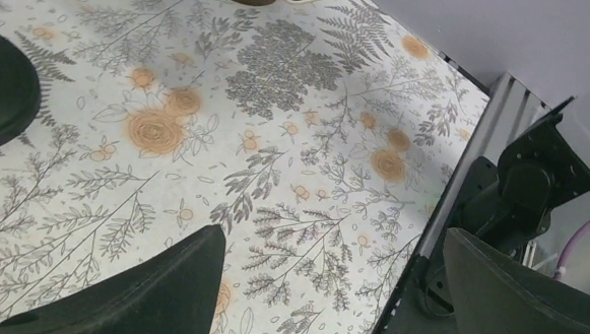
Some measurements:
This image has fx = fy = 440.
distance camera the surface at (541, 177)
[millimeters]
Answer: I'd say 309 millimeters.
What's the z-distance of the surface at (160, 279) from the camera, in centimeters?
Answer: 10.1 centimeters.
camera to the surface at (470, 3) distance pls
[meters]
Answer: Its depth is about 0.604 meters.
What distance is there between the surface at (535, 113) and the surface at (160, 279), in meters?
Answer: Just about 0.633 meters.
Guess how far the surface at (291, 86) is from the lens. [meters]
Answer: That's 0.449 meters.
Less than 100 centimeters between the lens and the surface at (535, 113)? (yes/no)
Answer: Yes
